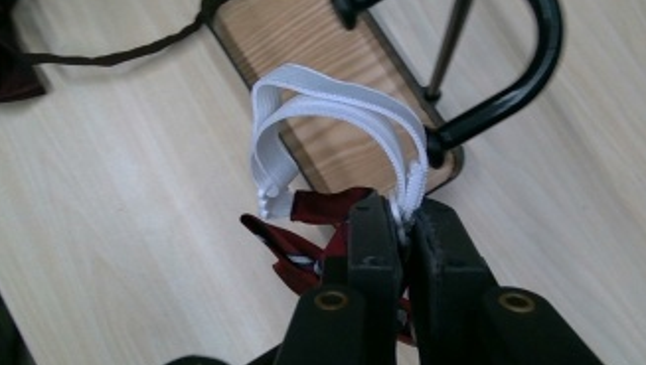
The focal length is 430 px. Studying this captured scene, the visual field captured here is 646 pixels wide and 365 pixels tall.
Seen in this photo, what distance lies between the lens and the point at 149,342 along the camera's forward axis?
0.303 meters

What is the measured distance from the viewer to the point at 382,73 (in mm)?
303

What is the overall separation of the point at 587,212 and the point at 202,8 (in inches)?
12.04

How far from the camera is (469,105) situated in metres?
0.307

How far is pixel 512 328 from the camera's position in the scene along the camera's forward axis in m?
0.062

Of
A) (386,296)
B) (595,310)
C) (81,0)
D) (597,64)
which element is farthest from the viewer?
(81,0)

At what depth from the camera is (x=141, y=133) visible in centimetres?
32.3

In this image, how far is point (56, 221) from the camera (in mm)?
319

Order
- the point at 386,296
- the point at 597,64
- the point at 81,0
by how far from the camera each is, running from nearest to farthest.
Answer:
1. the point at 386,296
2. the point at 597,64
3. the point at 81,0

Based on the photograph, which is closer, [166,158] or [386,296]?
[386,296]

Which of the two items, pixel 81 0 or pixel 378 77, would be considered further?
pixel 81 0

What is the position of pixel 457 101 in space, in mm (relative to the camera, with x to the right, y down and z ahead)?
(98, -59, 308)

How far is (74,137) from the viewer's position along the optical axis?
327 millimetres

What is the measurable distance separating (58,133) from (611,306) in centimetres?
41.7

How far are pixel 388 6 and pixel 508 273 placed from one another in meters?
0.214

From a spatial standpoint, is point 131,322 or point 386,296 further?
point 131,322

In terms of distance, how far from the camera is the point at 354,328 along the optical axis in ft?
0.211

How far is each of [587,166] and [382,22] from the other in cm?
18.3

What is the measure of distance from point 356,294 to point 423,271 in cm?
1.7

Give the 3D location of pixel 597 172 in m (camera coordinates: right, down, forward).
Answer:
(0.198, -0.007, 0.295)

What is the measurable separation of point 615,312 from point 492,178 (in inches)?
5.01

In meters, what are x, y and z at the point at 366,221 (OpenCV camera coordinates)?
(0.010, 0.009, 0.095)

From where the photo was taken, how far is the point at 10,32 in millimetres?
329
